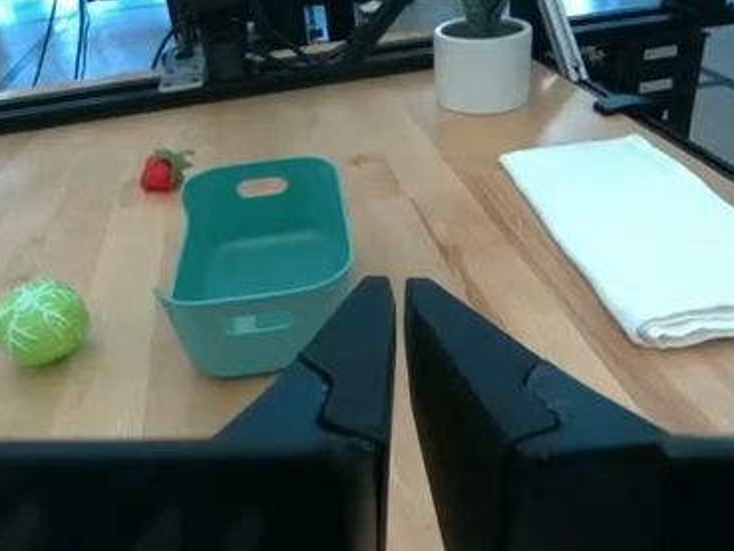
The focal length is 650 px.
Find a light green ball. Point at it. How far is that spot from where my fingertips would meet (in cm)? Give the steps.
Where the fingertips would meet: pixel (402, 311), depth ~ 11.0 cm
Light green ball: pixel (40, 319), depth ~ 35.6 cm
Ahead = object depth - fingertip depth = 35.6 - 11.0 = 24.6 cm
Right of the fingertips ~ -17.8 cm
Down from the fingertips ~ 4.8 cm
Straight-line distance = sqrt(ahead**2 + right**2 + down**2) = sqrt(24.6**2 + (-17.8)**2 + 4.8**2) = 30.7 cm
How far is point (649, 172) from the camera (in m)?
0.485
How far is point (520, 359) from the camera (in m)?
0.074
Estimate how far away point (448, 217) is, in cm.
47.3
